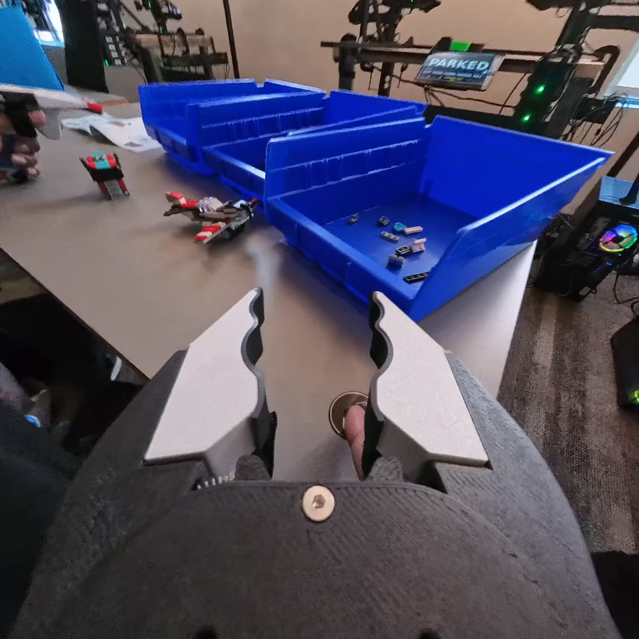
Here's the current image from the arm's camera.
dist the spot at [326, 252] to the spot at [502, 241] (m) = 0.151
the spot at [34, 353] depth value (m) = 0.285
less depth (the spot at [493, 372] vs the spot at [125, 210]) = spot at [493, 372]
